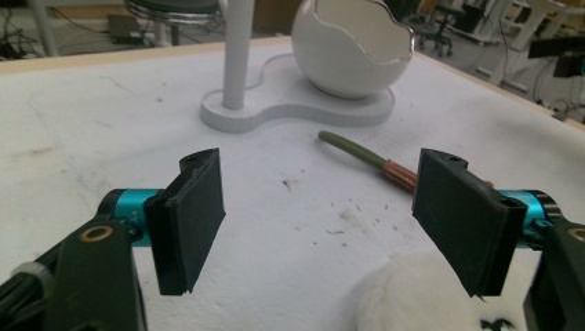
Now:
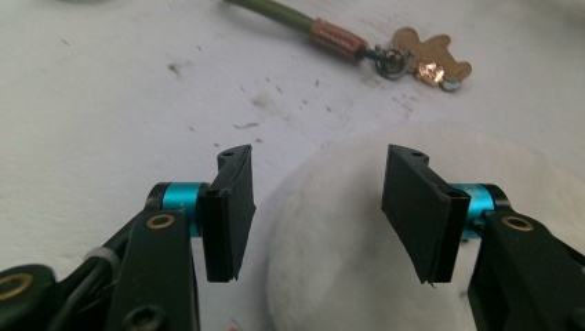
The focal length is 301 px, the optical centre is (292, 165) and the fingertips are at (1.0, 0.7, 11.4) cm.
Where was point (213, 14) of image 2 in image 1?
[311, 147]
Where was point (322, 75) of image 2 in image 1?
[390, 201]
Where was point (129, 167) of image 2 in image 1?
[256, 249]
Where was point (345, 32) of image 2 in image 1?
[409, 172]
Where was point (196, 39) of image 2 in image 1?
[300, 164]
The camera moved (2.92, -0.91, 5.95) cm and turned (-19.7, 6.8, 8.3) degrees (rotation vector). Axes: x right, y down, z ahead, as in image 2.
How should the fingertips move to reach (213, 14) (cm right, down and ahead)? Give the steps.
In image 1: (311, 147)
Lens distortion: small
With the camera's turn undone = (311, 147) rotated by (19.7, -6.8, -8.3) degrees = (264, 37)
Shift in x = 264 - 213 = 51 px
Pixels from centre = 264 - 292 = -28 px
Depth = (focal length × move right - pixels from centre × move ahead) / shift = (301 × 2.92 - (-28) × 5.95) / 51 = (878.92 - (-166.6)) / 51 = 1045.52 / 51 = 20.5 cm
Right of the camera ≈ -5.5 cm
Down from the camera ≈ -10.4 cm
Offset = (right, down, depth) - fingertips = (-5.5, -10.4, 20.5) - (1.0, 0.7, 11.4) = (-6.5, -11.1, 9.1) cm
Would closing now pinch that exact spot? no
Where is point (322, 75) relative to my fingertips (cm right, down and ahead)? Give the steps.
In image 1: (390, 201)
Lens distortion: small
With the camera's turn undone = (390, 201) rotated by (19.7, -6.8, -8.3) degrees = (350, 85)
Shift in x = 350 - 322 = 28 px
Pixels from centre = 350 - 292 = 58 px
Depth = (focal length × move right - pixels from centre × move ahead) / shift = (301 × 2.92 - 58 × 5.95) / 28 = (878.92 - 345.1) / 28 = 533.82 / 28 = 19.1 cm
Right of the camera = (x - centre x) × depth / focal length = (322 - 292) × 19.1 / 301 = 1.9 cm
Down from the camera = (y - centre y) × depth / focal length = (75 - 165) × 19.1 / 301 = -5.7 cm
Offset = (right, down, depth) - fingertips = (1.9, -5.7, 19.1) - (1.0, 0.7, 11.4) = (0.9, -6.4, 7.7) cm
Would closing now pinch that exact spot? no
